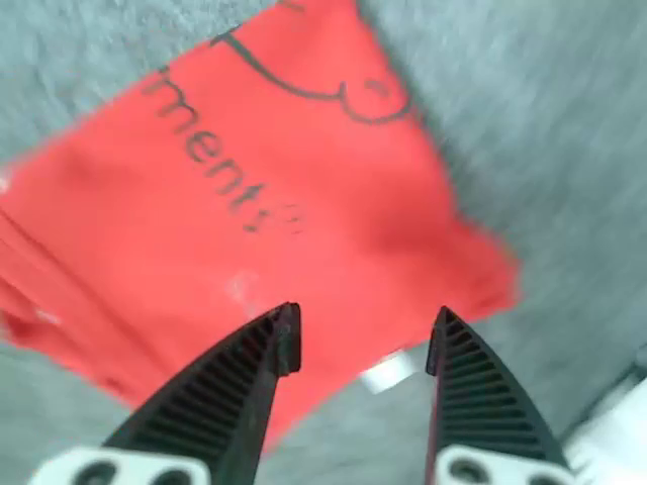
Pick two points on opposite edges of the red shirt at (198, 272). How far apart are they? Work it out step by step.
True size ≈ 20.1 cm
Opposite edges: (55, 361), (425, 132)
Size in the image = √((425 − 55)² + (361 − 132)²) = 435 px
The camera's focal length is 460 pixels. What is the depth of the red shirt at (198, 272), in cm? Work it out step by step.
Depth = focal length × true size ÷ size in the image = 460 × 20.1 ÷ 435 = 21.3 cm
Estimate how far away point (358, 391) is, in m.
0.22
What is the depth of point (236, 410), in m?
0.09
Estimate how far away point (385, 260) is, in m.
0.21
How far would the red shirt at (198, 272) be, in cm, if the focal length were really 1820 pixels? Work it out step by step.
Depth = focal length × true size ÷ size in the image = 1820 × 20.1 ÷ 435 = 84.1 cm
